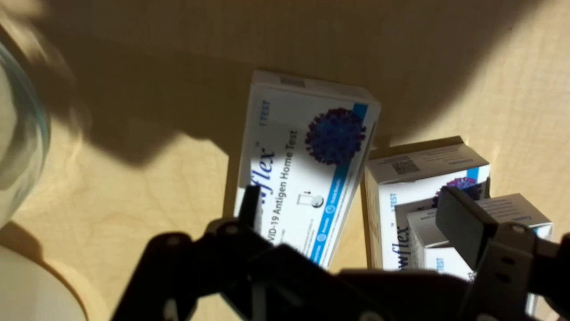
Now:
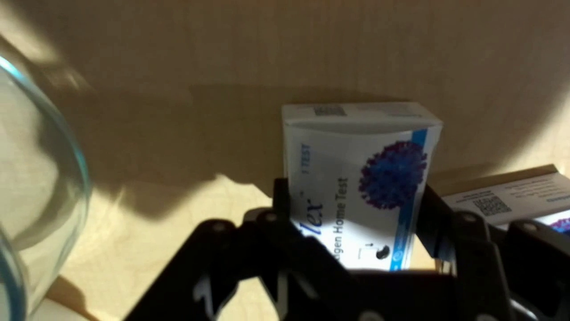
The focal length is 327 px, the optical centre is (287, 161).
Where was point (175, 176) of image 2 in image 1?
[130, 132]
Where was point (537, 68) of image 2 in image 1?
[443, 51]
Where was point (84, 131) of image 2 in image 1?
[43, 84]
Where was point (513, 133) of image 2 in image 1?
[425, 107]
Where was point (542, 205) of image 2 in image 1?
[444, 167]
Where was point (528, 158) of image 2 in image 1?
[438, 130]
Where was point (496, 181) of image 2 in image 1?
[413, 148]
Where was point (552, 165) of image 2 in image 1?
[458, 137]
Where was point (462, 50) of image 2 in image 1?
[382, 31]
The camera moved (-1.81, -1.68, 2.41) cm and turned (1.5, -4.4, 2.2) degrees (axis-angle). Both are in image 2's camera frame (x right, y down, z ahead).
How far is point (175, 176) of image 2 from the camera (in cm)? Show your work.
Match in image 1: (130, 132)
Lens distortion: small
Without the rotation = (130, 132) rotated by (-1.5, 4.4, -2.2) degrees = (159, 147)
Shift in y = 147 - 176 = -29 px
Pixels from centre = 147 - 161 = -14 px
Depth = (focal length × move down - pixels from centre × move ahead) / shift = (327 × (-1.68) - (-14) × 2.41) / (-29) = (-549.36 - (-33.74)) / (-29) = -515.62 / (-29) = 17.8 cm
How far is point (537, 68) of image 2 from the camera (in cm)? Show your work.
Match in image 1: (443, 51)
Lens distortion: small
Without the rotation = (443, 51) rotated by (-1.5, 4.4, -2.2) degrees = (469, 50)
Shift in x = 469 - 537 = -68 px
Pixels from centre = 469 - 287 = 182 px
Depth = (focal length × move right - pixels from centre × move ahead) / shift = (327 × (-1.81) - 182 × 2.41) / (-68) = (-591.87 - 438.62) / (-68) = -1030.49 / (-68) = 15.2 cm
